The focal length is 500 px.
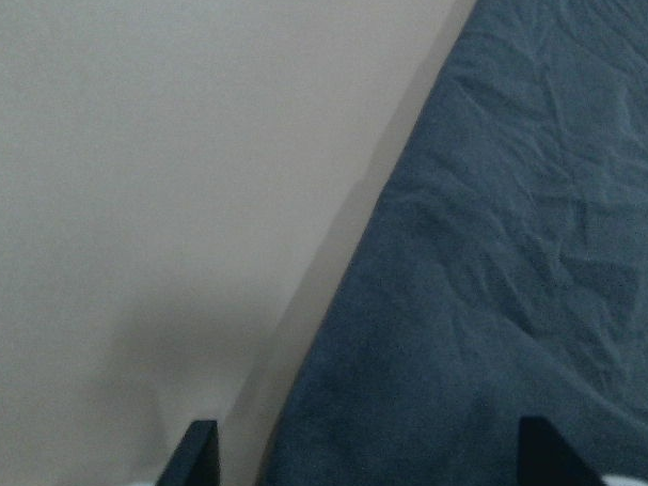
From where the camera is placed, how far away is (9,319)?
14.6 cm

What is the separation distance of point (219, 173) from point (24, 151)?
6.2 centimetres

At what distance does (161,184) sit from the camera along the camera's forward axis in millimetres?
174

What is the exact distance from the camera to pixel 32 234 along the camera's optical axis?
15.3 centimetres

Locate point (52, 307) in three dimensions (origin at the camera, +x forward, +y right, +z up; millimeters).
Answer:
(152, -83, -20)

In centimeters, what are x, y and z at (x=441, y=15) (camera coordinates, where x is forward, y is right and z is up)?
(25.9, 6.1, 11.9)

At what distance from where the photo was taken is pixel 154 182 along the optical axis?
17.3 cm

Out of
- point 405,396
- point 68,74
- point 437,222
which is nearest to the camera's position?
point 68,74

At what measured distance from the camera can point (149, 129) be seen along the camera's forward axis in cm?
17.5

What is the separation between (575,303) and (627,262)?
0.041 meters

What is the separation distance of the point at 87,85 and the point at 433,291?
14.9 centimetres

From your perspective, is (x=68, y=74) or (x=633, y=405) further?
(x=633, y=405)

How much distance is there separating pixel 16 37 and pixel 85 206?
58 mm

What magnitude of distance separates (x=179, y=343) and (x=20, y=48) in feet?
0.354

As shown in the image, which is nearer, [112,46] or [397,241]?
[112,46]

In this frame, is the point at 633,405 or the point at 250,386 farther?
the point at 633,405

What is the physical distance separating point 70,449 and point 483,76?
0.230 m

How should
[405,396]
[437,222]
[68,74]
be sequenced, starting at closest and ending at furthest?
[68,74]
[405,396]
[437,222]

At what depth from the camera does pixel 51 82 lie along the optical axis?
6.37 inches

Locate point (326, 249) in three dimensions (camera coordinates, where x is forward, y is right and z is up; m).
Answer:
(0.202, 0.001, -0.003)

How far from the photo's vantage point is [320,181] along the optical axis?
0.205 meters

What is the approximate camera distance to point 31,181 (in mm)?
155

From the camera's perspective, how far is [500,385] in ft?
0.670
